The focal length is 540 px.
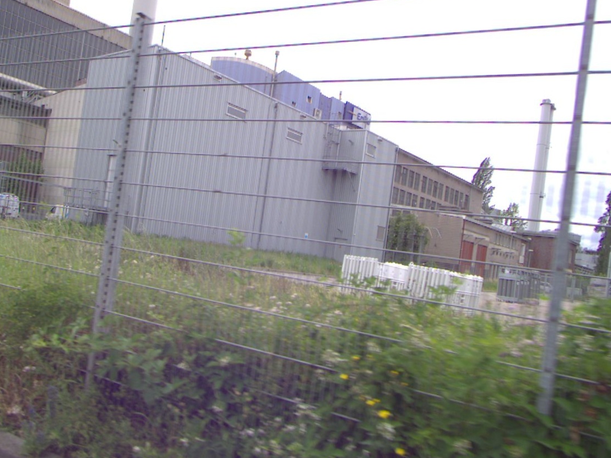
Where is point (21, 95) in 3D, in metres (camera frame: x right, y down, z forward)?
(-2.12, -0.96, 3.86)

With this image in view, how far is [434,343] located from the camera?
427 cm

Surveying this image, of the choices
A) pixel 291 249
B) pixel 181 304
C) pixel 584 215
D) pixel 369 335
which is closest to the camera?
pixel 584 215

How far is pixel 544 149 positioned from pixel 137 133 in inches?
90.1

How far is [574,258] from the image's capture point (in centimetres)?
236

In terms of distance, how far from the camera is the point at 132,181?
3.35 meters

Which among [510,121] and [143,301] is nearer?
[510,121]

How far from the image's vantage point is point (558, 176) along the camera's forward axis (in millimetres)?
2320

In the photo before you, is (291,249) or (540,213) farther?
(291,249)

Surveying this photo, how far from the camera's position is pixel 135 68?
11.2 feet

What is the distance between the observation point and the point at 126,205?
3.41 meters

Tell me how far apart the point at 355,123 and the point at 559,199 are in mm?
960

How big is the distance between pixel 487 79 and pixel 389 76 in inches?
16.4

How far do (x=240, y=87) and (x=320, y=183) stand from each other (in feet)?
154

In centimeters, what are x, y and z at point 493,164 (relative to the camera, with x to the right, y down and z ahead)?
(79, -26, 241)

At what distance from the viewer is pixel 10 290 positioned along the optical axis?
4300mm

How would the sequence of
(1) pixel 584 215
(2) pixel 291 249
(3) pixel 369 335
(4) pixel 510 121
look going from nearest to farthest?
(1) pixel 584 215, (4) pixel 510 121, (3) pixel 369 335, (2) pixel 291 249

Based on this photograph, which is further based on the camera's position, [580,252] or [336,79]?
[336,79]

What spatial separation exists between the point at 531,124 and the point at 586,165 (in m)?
0.27

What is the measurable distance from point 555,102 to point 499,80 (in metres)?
0.24

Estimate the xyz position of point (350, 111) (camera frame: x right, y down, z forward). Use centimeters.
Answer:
(21, -56, 272)

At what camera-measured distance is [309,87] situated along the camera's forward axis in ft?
9.45

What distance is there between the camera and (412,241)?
77.5 m
